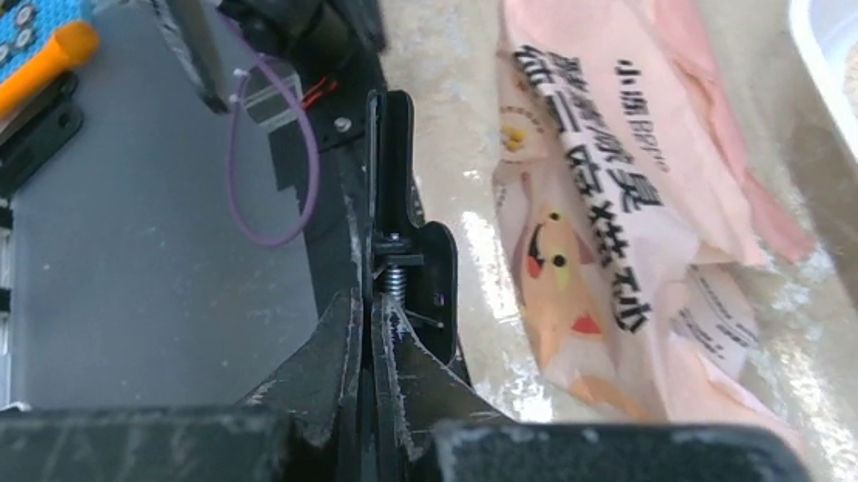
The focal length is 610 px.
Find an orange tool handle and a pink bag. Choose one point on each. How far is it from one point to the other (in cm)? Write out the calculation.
Orange tool handle: pixel (70, 48), depth: about 73.8 cm
Pink bag: pixel (626, 189), depth: about 27.2 cm
Gap in the image plane: about 52.7 cm
Depth gap = 73.8 - 27.2 = 46.6 cm
Distance = sqrt(gap in the image plane^2 + depth gap^2) = sqrt(52.7^2 + 46.6^2) = 70.3 cm
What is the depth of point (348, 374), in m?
0.092
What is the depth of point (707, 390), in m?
0.262
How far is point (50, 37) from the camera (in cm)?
78.2
